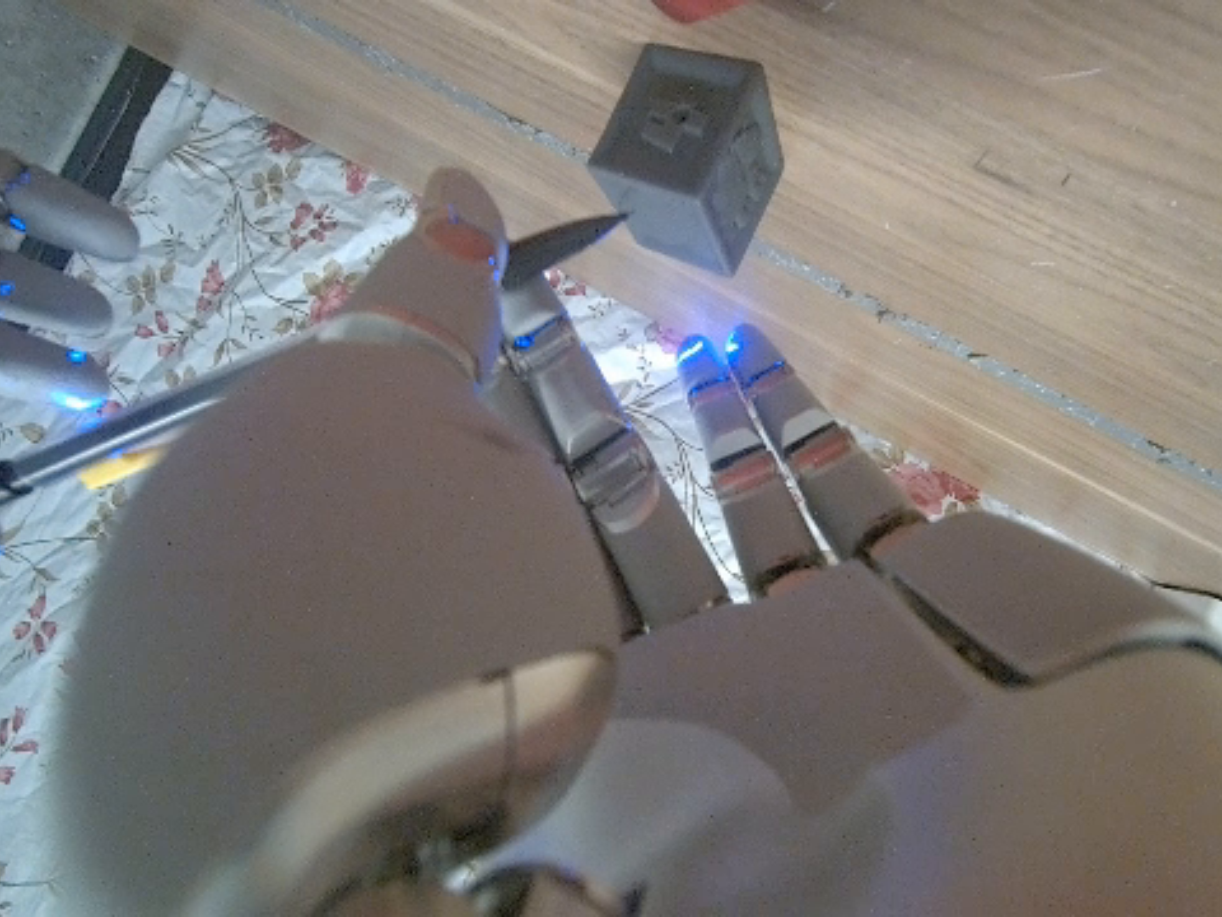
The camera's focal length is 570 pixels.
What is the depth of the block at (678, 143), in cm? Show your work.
True size ≈ 7.4 cm
Edge pixels: (613, 112), (776, 190)
Apparent size = √((776 − 613)² + (190 − 112)²) = 181 px
Depth = focal length × true size / apparent size = 570 × 7.4 / 181 = 23.3 cm
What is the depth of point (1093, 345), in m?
0.268
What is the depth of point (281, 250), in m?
0.623
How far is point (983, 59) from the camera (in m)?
0.168
